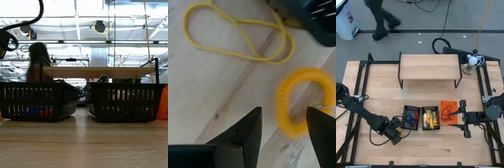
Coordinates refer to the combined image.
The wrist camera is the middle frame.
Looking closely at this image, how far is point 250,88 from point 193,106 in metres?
0.04

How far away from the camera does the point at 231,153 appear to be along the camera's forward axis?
0.155 ft

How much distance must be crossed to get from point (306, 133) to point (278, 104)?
0.04 metres

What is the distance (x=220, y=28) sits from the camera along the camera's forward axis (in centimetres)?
10.6

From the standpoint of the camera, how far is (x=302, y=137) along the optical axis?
0.397 feet

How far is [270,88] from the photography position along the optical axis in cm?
11.4

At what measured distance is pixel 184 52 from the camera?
109 millimetres

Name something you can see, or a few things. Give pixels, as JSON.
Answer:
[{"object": "orange-yellow coil ring", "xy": [306, 100]}, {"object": "yellow rubber band", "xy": [240, 32]}]

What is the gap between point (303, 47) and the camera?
0.356 feet

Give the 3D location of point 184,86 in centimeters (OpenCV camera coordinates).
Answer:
(-4.7, 0.2, 11.3)

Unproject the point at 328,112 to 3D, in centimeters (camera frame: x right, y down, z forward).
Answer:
(6.1, 2.3, 11.3)

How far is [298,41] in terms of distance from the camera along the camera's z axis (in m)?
0.11

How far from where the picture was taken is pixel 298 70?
111 millimetres

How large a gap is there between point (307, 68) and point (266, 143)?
0.07 metres

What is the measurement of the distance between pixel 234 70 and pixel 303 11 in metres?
0.07
